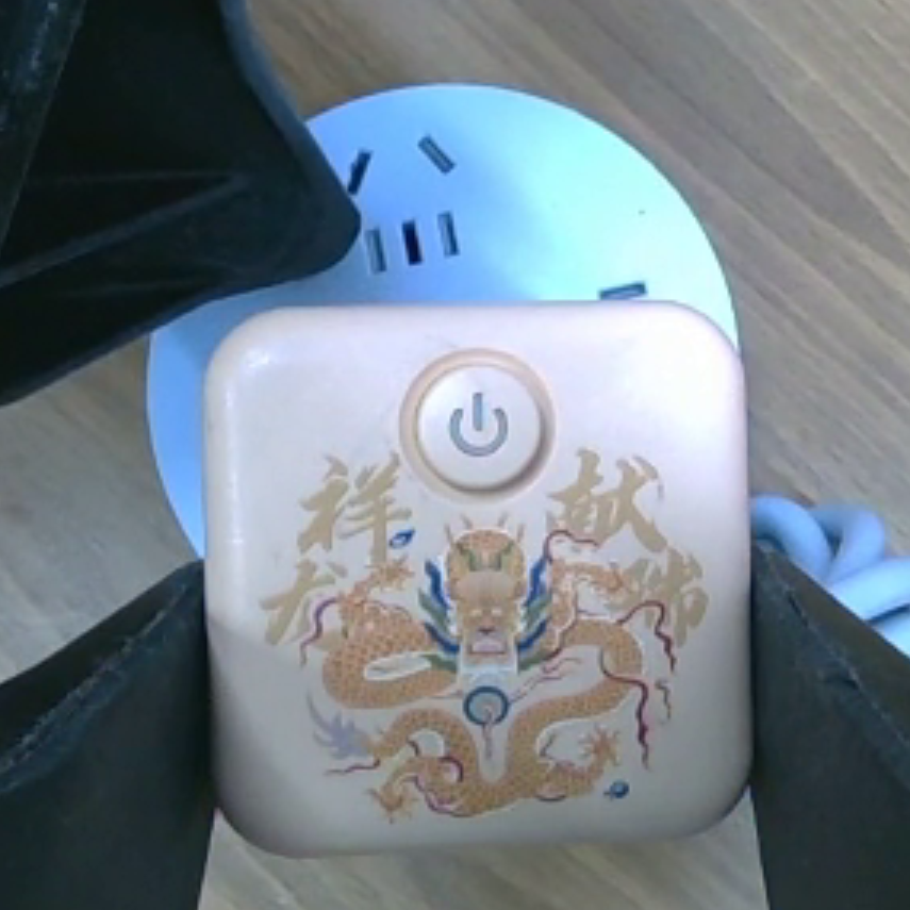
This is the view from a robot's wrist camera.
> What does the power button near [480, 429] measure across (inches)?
0.5
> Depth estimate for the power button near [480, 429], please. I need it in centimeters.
12.6
